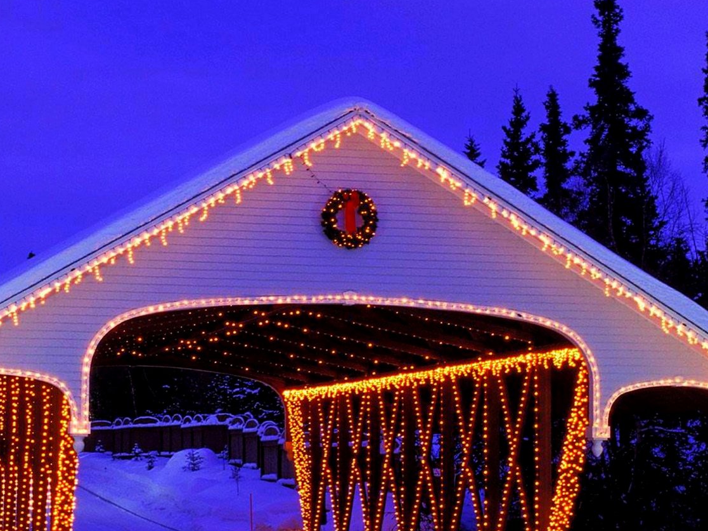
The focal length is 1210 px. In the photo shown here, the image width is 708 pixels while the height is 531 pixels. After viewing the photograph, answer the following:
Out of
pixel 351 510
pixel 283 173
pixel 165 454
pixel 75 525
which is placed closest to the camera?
pixel 283 173

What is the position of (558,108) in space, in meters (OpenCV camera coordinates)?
(8.50, -6.55, 51.43)

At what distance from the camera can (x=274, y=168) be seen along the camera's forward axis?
15.9 meters

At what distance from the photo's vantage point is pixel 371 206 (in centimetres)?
1634

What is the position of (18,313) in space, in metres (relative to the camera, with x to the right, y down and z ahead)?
(-4.09, 0.59, 14.52)

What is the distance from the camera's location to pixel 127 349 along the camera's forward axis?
74.0 ft

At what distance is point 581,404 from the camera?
58.8 ft

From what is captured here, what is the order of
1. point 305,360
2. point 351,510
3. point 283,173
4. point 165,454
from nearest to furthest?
point 283,173 < point 305,360 < point 351,510 < point 165,454

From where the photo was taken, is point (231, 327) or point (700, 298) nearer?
point (231, 327)

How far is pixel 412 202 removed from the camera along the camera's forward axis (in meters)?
16.6

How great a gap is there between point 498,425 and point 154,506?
24.1 m

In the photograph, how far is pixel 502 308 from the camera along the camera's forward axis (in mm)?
16783

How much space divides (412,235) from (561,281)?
89.8 inches

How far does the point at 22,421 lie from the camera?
19541 mm

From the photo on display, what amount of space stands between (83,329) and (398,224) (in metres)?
4.50

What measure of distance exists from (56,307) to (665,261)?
30390 mm

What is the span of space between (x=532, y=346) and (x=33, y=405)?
25.5ft

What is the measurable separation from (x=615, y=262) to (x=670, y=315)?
3.50ft

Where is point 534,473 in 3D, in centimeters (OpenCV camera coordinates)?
(299, 346, 2016)

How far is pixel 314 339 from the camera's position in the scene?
21.7 meters

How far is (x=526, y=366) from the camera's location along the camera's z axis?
19516 mm

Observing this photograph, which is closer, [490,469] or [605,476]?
[490,469]

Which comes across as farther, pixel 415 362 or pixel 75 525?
pixel 75 525
